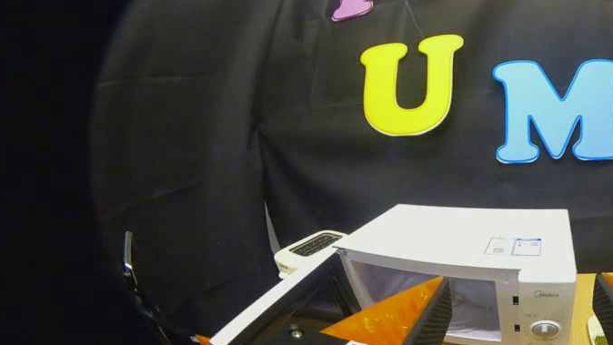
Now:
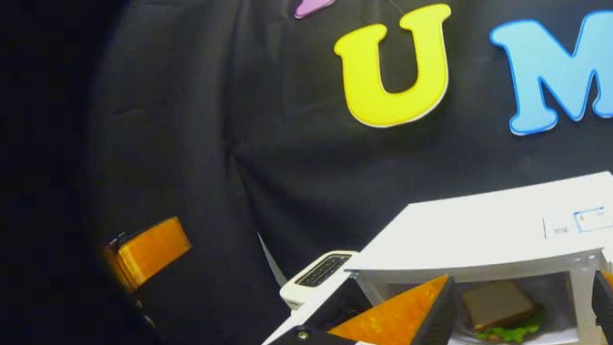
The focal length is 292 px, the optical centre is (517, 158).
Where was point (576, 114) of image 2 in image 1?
[556, 152]
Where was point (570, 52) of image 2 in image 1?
[561, 96]
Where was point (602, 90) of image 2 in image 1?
[584, 135]
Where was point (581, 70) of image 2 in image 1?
[568, 114]
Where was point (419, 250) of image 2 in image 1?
[393, 242]
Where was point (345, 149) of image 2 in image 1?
[355, 146]
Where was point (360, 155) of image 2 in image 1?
[367, 154]
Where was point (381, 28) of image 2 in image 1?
[402, 47]
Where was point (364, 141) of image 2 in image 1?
[373, 142]
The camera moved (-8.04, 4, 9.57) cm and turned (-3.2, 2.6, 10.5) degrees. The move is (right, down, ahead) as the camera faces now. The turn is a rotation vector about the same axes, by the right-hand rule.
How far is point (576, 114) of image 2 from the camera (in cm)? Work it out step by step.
Same point in image 1: (556, 152)
Lens distortion: too large to triangulate
Estimated depth ≈ 66.9 cm
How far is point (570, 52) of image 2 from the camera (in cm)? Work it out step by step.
Same point in image 1: (561, 96)
Lens distortion: too large to triangulate
Estimated depth ≈ 64.4 cm
